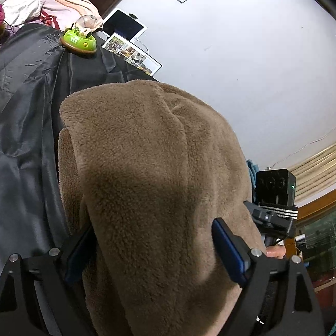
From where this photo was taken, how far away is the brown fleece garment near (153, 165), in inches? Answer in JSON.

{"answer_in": 3.7}

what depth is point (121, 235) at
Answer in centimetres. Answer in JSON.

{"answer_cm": 7.6}

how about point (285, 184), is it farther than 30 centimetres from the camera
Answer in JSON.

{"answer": false}

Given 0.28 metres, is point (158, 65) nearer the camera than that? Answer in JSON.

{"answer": false}

